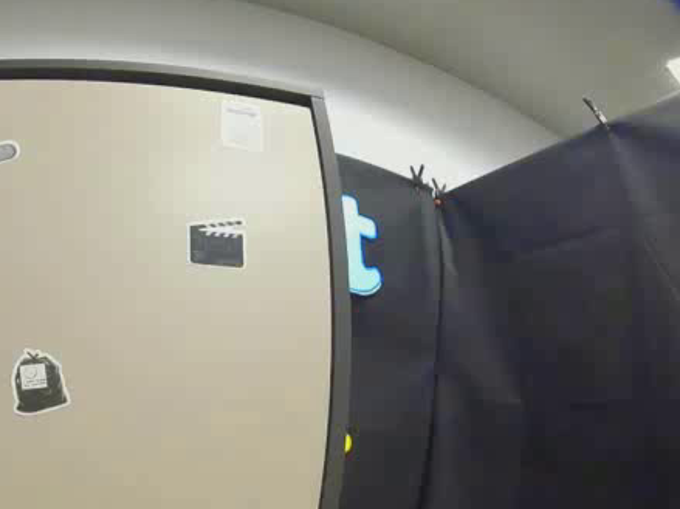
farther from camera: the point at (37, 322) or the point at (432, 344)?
The point at (432, 344).
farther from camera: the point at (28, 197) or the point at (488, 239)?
The point at (488, 239).
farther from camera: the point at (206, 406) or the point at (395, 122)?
The point at (395, 122).
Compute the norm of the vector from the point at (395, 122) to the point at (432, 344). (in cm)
80.9 centimetres.
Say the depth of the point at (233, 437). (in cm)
31.4 centimetres.
